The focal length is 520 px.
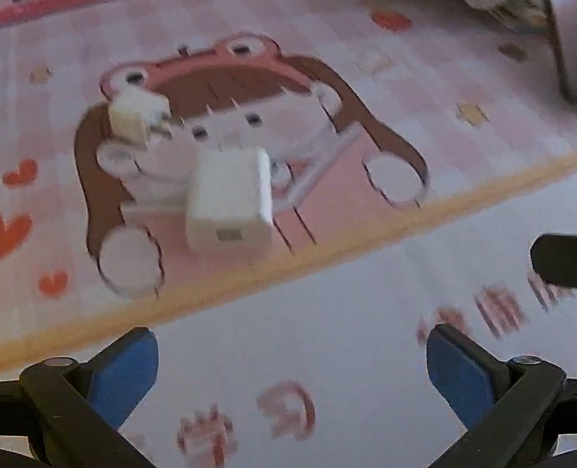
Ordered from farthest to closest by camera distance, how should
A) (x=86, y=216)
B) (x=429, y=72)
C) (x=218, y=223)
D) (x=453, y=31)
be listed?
(x=453, y=31)
(x=429, y=72)
(x=86, y=216)
(x=218, y=223)

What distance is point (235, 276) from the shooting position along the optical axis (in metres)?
0.260

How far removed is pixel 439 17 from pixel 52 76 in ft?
1.127

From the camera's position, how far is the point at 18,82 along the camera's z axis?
1.161ft

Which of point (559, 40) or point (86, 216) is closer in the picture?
point (86, 216)

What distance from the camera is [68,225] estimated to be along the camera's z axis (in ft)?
0.894

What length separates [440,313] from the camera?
25.2cm

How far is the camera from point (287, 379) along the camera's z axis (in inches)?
8.96

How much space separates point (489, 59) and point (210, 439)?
1.208 feet

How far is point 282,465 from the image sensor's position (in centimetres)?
20.3

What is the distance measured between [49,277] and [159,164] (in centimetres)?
9.7

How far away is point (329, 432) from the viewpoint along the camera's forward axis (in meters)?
0.213

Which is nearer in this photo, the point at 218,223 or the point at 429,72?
the point at 218,223

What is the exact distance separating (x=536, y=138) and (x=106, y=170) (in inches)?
11.53

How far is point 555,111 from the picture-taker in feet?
1.200

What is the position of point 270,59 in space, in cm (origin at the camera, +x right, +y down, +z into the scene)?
(-1.4, -13.1, 38.0)

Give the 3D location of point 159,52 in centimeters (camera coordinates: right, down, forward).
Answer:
(-10.1, -14.1, 38.3)
